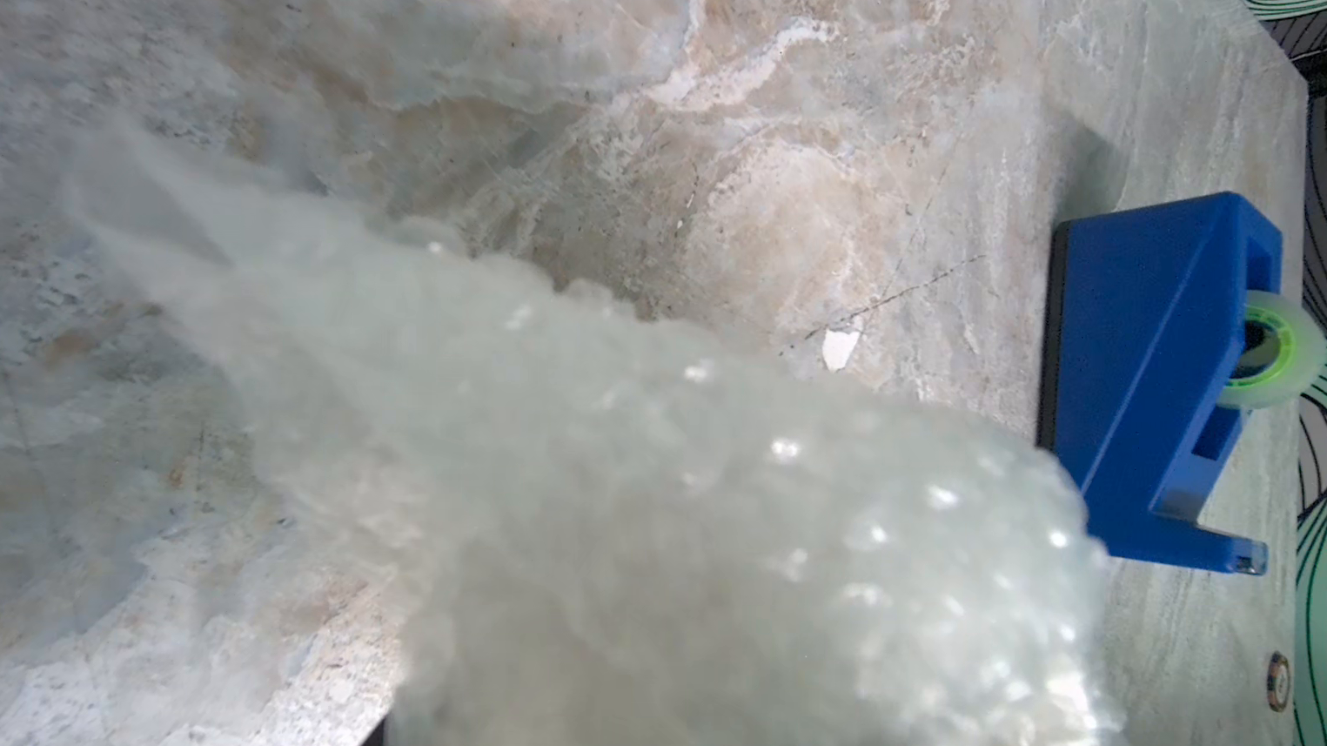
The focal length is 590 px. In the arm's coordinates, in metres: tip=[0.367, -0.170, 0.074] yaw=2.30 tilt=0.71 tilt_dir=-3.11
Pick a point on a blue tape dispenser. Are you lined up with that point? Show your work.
Blue tape dispenser: pixel (1151, 386)
Going straight down, the gripper lands at: (497, 576)
Error right in the image ≈ 0.281 m
Error up in the image ≈ 0.045 m
Image right, in the arm's axes = (cos(yaw), sin(yaw)) = (cos(2.30), sin(2.30)) = (-0.666, 0.746)
Image up, in the arm's axes = (-sin(yaw), cos(yaw)) = (-0.746, -0.666)
Move = error right × image right + error up × image up = 0.281 × (-0.666, 0.746) + 0.045 × (-0.746, -0.666) = (-0.221, 0.180) m
New position = tip + move = (0.367, -0.170) + (-0.221, 0.180) = (0.146, 0.010) m
Length of the move = √((-0.221)² + 0.180²) = 0.285 m
Lined up (within 0.02 m)? 0.285 ≥ 0.02, so no
